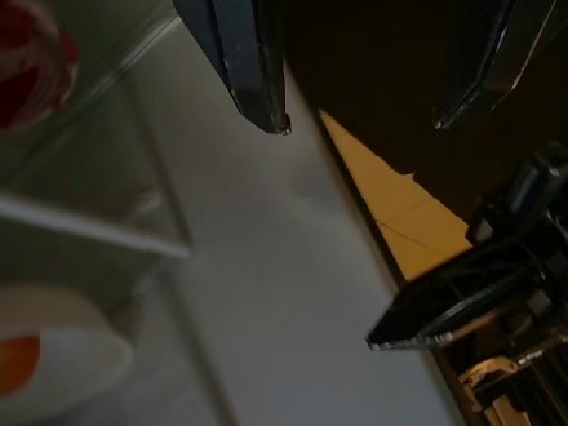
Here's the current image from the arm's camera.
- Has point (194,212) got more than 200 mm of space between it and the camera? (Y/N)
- Y
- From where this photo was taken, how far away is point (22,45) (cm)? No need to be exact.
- 34 cm from the camera.
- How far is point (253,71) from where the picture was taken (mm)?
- 81 mm.
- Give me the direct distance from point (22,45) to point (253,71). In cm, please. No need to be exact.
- Around 32 cm, point to point.
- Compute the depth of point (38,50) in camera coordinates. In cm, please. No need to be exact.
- Its depth is about 35 cm.
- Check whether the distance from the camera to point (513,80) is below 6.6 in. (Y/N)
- Y
